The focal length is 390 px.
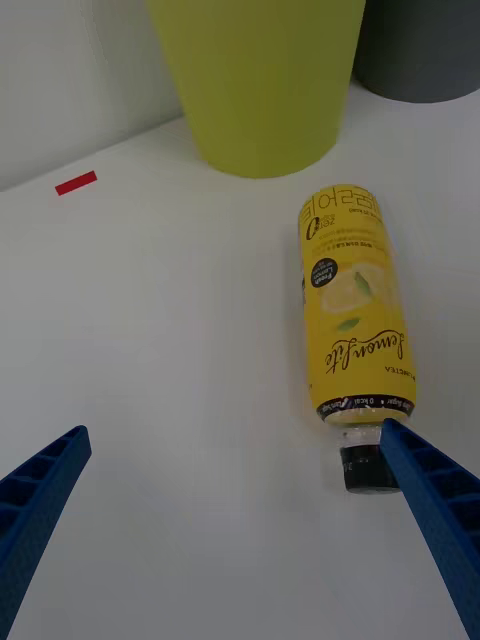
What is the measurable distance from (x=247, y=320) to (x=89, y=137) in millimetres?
307

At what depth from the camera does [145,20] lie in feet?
1.266

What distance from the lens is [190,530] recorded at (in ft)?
0.763

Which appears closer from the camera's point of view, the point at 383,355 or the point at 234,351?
the point at 383,355

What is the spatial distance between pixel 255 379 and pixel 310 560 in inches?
4.48

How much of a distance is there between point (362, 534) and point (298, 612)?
0.053 m

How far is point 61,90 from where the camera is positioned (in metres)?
0.398

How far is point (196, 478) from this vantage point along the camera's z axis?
0.247 metres

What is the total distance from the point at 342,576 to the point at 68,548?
0.161m

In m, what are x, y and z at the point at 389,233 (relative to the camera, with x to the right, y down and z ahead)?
(0.128, -0.075, 0.333)

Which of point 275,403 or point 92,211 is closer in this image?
point 275,403

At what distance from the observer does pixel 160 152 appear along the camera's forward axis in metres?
0.440

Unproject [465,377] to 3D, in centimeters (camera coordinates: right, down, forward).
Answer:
(14.8, 3.6, 25.4)

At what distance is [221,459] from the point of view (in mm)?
252

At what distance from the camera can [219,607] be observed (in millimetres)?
212

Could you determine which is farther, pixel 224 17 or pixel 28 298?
pixel 28 298

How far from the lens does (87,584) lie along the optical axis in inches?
8.86

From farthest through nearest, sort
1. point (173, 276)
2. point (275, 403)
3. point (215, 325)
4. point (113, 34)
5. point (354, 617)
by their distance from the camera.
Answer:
point (113, 34) > point (173, 276) > point (215, 325) > point (275, 403) > point (354, 617)

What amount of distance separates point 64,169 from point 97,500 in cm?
36.7

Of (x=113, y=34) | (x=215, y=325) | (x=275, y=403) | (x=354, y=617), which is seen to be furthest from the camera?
(x=113, y=34)

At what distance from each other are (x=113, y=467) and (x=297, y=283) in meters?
0.192

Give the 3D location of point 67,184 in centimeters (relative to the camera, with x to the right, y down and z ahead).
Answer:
(-18.9, -15.2, 43.1)

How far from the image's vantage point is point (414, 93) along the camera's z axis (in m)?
0.426
